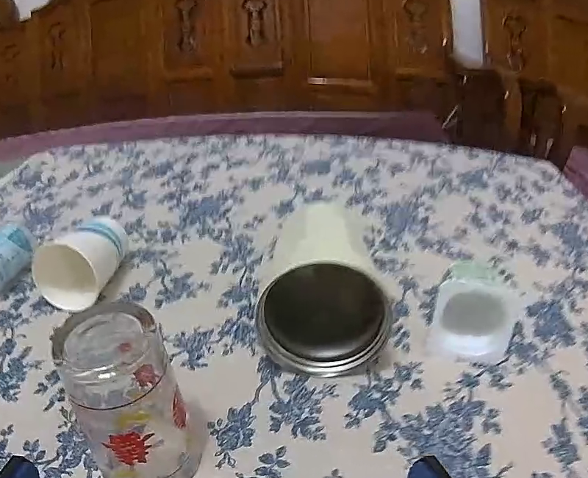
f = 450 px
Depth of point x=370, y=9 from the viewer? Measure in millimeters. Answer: 1262 millimeters
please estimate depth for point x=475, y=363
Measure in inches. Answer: 12.6 inches
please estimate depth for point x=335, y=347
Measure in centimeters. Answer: 31.7 centimeters
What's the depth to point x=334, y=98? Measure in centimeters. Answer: 135.1 centimeters
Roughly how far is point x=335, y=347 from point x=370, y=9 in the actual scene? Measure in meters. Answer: 1.252 meters
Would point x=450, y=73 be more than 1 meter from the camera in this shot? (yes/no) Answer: Yes
